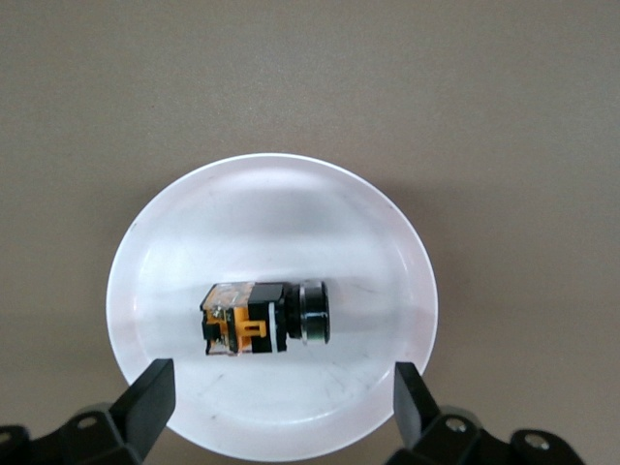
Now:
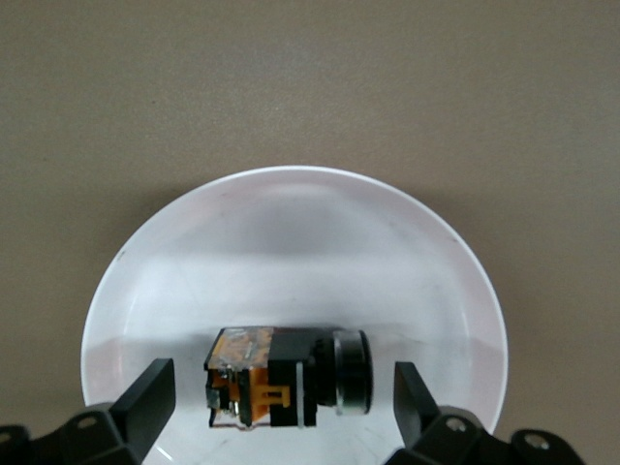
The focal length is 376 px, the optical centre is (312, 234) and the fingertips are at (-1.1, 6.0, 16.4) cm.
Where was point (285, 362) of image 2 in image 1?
[261, 304]
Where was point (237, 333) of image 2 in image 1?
[226, 287]
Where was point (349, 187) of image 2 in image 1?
[309, 170]
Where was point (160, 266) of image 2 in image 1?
[163, 236]
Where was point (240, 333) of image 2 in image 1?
[229, 287]
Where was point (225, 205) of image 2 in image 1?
[212, 186]
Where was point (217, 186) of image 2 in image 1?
[205, 171]
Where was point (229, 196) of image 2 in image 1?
[215, 178]
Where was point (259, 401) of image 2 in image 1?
[242, 333]
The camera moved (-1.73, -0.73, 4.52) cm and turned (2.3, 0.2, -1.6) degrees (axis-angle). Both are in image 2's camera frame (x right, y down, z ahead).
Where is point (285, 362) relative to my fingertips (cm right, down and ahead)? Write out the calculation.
Same point in image 1: (261, 304)
Lens distortion: small
Without the rotation = (261, 304) rotated by (-2.3, -0.2, 1.6) degrees = (257, 318)
Parallax in y = 318 - 362 = -44 px
Pixels from centre = 318 - 234 = 84 px
Depth = (focal length * move down - pixels from centre * move ahead) / parallax = (376 * (-0.73) - 84 * 4.52) / (-44) = (-274.48 - 379.68) / (-44) = -654.16 / (-44) = 14.9 cm
Right of the camera = (x - centre x) * depth / focal length = (285 - 312) * 14.9 / 376 = -1.1 cm
Down from the camera = (y - centre y) * depth / focal length = (362 - 234) * 14.9 / 376 = 5.1 cm
Offset = (right, down, depth) - fingertips = (-1.1, 5.1, 14.9) - (-1.1, 6.0, 16.4) = (0.0, -0.9, -1.5) cm
Between the fingers? maybe
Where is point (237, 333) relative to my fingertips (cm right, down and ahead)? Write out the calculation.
Same point in image 1: (226, 287)
Lens distortion: small
Without the rotation = (226, 287) rotated by (-2.3, -0.2, 1.6) degrees = (222, 300)
Parallax in y = 300 - 333 = -33 px
Pixels from centre = 300 - 234 = 66 px
Depth = (focal length * move down - pixels from centre * move ahead) / parallax = (376 * (-0.73) - 66 * 4.52) / (-33) = (-274.48 - 298.32) / (-33) = -572.8 / (-33) = 17.4 cm
Right of the camera = (x - centre x) * depth / focal length = (237 - 312) * 17.4 / 376 = -3.5 cm
Down from the camera = (y - centre y) * depth / focal length = (333 - 234) * 17.4 / 376 = 4.6 cm
Offset = (right, down, depth) - fingertips = (-3.5, 4.6, 17.4) - (-1.1, 6.0, 16.4) = (-2.4, -1.4, 1.0) cm
Between the fingers? maybe
